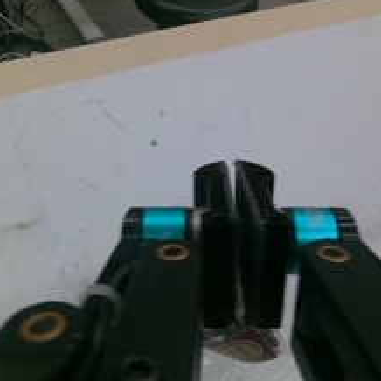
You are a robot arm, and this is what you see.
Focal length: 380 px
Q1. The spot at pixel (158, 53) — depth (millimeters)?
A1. around 371 millimeters

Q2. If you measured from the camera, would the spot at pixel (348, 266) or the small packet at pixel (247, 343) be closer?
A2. the spot at pixel (348, 266)

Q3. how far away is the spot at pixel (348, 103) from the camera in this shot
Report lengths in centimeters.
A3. around 33.9 centimeters

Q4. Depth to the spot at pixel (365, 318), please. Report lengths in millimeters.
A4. around 56 millimeters

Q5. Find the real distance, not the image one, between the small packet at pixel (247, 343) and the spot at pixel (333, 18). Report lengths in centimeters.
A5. around 44.0 centimeters

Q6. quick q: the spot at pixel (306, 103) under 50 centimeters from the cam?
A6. yes

